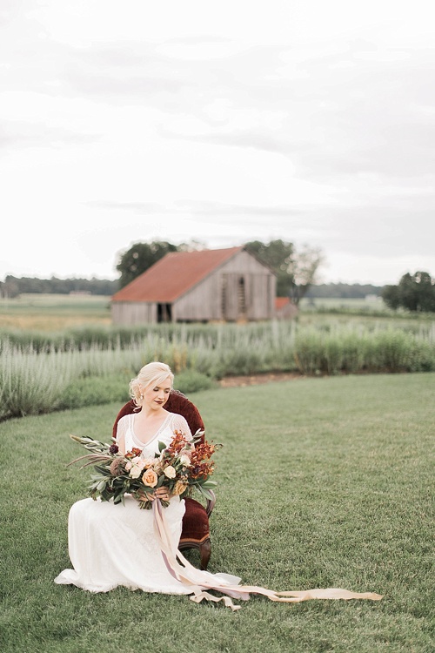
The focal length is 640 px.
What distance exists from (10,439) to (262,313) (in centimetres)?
2571

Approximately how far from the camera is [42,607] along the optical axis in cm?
391

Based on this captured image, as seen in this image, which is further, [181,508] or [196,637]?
[181,508]

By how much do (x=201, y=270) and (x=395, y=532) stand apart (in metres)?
27.1

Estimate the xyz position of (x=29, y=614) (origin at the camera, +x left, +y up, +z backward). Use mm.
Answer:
(1118, -1707, -3822)

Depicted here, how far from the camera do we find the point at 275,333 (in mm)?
18188

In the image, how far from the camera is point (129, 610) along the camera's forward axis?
384 cm

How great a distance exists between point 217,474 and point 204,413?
3.79m

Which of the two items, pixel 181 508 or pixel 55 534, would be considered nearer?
pixel 181 508

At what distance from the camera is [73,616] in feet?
12.4

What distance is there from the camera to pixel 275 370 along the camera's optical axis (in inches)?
688

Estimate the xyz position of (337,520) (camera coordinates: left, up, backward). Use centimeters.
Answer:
(-99, -160, -533)

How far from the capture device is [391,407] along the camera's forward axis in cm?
1089

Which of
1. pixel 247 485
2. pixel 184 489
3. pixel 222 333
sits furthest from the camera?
pixel 222 333

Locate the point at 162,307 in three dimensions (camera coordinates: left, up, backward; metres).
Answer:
(2.65, 0.90, -30.86)

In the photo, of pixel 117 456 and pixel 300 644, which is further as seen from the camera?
pixel 117 456

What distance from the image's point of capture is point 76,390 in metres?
11.2

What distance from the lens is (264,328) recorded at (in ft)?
63.2

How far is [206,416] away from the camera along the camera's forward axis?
10281mm

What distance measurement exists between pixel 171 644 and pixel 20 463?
4.21 m

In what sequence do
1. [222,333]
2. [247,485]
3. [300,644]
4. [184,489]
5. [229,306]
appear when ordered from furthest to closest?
[229,306], [222,333], [247,485], [184,489], [300,644]

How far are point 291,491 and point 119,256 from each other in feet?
126

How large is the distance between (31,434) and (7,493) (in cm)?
250
